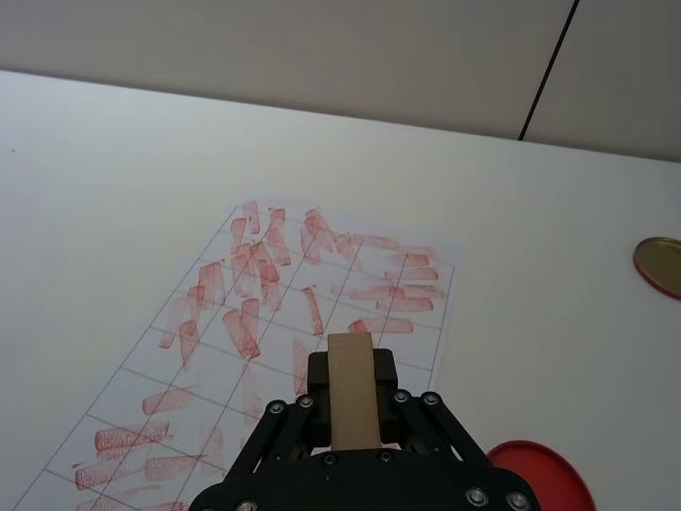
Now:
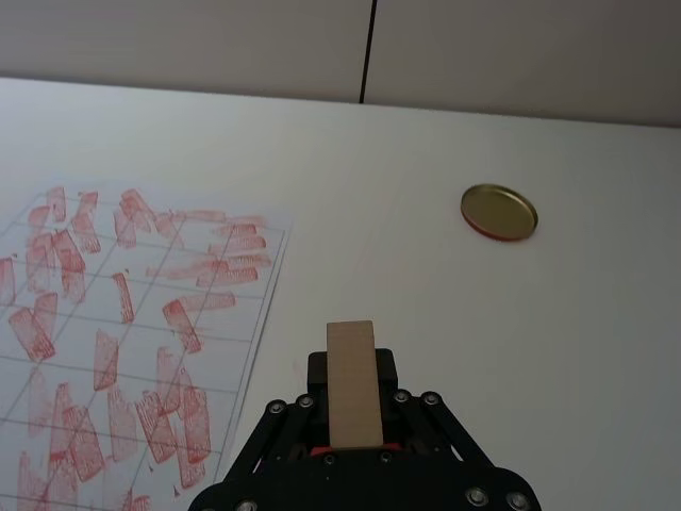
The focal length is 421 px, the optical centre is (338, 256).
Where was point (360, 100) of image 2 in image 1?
[519, 136]
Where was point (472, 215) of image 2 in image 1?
[647, 268]
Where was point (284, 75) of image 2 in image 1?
[449, 108]
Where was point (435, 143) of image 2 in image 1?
[601, 187]
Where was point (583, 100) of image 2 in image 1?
out of view
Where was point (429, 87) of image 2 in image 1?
[596, 129]
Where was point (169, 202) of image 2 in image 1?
[347, 225]
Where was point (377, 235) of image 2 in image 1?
[546, 280]
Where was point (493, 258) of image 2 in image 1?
[672, 318]
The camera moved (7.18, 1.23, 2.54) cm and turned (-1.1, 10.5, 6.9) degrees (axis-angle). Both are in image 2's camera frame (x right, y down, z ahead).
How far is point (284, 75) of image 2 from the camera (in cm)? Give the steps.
Match in image 1: (449, 108)
Lens distortion: small
Corrected for the turn = (449, 108) rotated by (1.1, -10.5, -6.9) degrees = (352, 95)
Parallax in x = 352 - 284 = 68 px
Pixels from centre = 352 - 338 = 14 px
Depth = (focal length · move right - pixels from centre · move ahead) / parallax = (421 · 7.18 - 14 · 2.54) / 68 = (3022.78 - 35.56) / 68 = 2987.22 / 68 = 43.9 cm
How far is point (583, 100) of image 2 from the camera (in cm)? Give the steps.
Match in image 1: out of view, so can't triangulate
Estimated depth ≈ 45.8 cm
